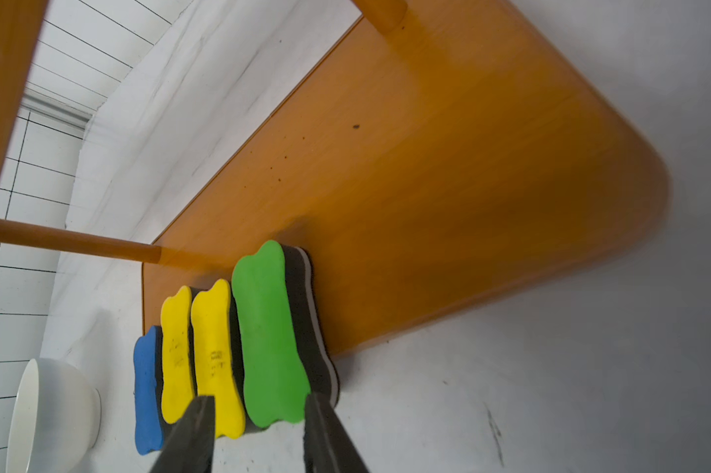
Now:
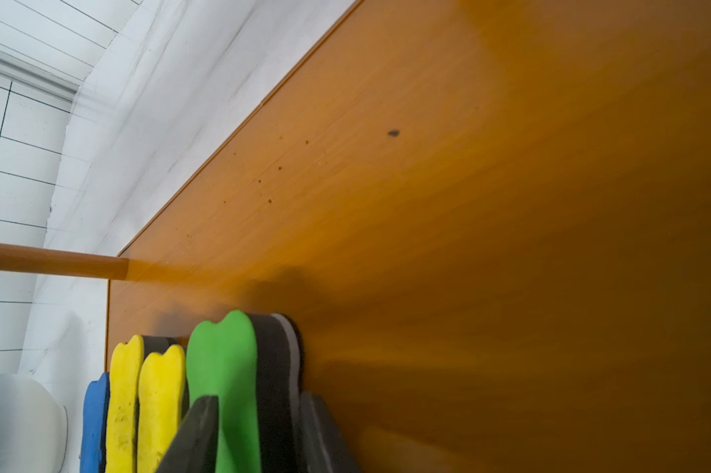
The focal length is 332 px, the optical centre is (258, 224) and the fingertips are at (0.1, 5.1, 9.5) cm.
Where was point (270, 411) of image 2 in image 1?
[295, 297]
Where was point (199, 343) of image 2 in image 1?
[241, 270]
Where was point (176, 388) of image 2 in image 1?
[224, 304]
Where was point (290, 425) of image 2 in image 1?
[308, 307]
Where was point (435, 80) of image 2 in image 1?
[379, 93]
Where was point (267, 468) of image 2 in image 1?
[296, 327]
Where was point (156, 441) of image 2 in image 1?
[210, 345]
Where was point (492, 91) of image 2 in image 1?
[410, 96]
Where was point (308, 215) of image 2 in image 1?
[307, 183]
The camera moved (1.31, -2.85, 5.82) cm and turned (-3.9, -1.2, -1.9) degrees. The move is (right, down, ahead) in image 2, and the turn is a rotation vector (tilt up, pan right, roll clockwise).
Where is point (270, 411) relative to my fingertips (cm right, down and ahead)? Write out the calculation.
Same point in image 1: (295, 297)
Lens distortion: small
Without the rotation = (295, 297) rotated by (3.9, 1.2, 1.9) degrees = (299, 275)
Shift in y = 275 - 411 = -136 px
Pixels from centre = 275 - 224 = 51 px
Depth = (focal length * move down - pixels from centre * move ahead) / shift = (332 * (-2.85) - 51 * 5.82) / (-136) = (-946.2 - 296.82) / (-136) = -1243.02 / (-136) = 9.1 cm
Right of the camera: about 0.3 cm
Down from the camera: about 4.8 cm
From the fingertips = (right, down, depth) - fingertips = (0.3, 4.8, 9.1) - (0.1, 5.1, 9.5) = (0.2, -0.3, -0.4) cm
Between the fingers? yes
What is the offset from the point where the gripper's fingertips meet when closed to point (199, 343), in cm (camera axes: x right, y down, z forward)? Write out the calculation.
Same point in image 1: (241, 270)
Lens distortion: small
Without the rotation = (241, 270) rotated by (3.9, 1.2, 1.9) degrees = (247, 247)
Shift in y = 247 - 343 = -96 px
Pixels from centre = 247 - 224 = 23 px
Depth = (focal length * move down - pixels from centre * move ahead) / shift = (332 * (-2.85) - 23 * 5.82) / (-96) = (-946.2 - 133.86) / (-96) = -1080.06 / (-96) = 11.3 cm
Right of the camera: about -2.0 cm
Down from the camera: about 3.7 cm
From the fingertips = (right, down, depth) - fingertips = (-2.0, 3.7, 11.3) - (0.1, 5.1, 9.5) = (-2.1, -1.4, 1.8) cm
Between the fingers? no
